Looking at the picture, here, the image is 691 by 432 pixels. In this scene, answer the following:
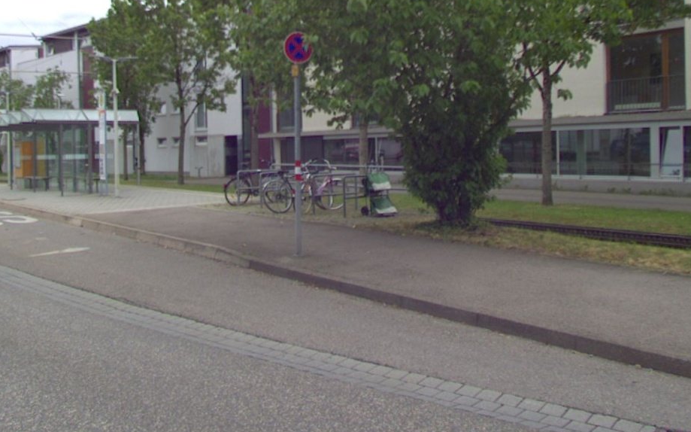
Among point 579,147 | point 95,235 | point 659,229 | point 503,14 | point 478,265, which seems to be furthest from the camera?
point 579,147

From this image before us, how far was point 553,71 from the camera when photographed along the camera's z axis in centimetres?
1060

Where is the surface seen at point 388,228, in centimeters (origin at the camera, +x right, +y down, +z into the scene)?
(68, 19, 1257)

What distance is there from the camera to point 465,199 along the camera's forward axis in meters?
12.1

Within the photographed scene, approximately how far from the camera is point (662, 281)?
8.27 metres

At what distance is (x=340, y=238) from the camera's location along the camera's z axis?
11.6 m

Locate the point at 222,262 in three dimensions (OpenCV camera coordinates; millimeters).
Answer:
(-1727, 626, 10439)

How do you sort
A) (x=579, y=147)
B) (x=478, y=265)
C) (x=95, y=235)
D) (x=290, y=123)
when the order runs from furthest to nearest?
(x=290, y=123) → (x=579, y=147) → (x=95, y=235) → (x=478, y=265)

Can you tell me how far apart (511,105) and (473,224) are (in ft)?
6.65

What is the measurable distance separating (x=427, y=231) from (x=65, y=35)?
50.6m

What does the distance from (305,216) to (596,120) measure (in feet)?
41.6

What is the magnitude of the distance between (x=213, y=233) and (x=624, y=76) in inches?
775

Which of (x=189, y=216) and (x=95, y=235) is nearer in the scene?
(x=95, y=235)

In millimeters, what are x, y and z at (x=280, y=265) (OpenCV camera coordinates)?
(-850, 603, 9589)

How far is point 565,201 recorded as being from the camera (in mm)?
20766

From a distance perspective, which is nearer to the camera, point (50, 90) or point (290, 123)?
point (290, 123)

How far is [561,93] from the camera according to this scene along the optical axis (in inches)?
405

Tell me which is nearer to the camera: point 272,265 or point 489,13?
point 272,265

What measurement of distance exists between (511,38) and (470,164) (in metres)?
2.02

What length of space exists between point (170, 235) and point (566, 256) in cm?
609

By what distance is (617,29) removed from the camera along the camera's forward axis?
10.2 meters

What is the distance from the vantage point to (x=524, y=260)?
9.56m

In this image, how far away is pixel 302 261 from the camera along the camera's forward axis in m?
9.74
